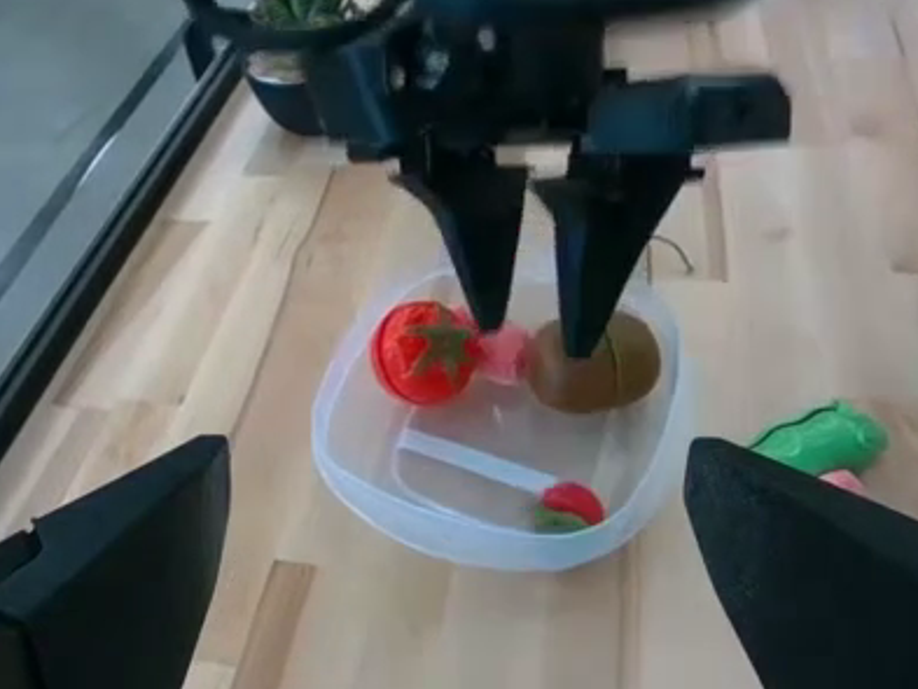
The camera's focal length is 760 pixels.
The tomato at (423, 344) measures 54 mm across.
The tomato at (423, 344) sits 380 mm from the camera.
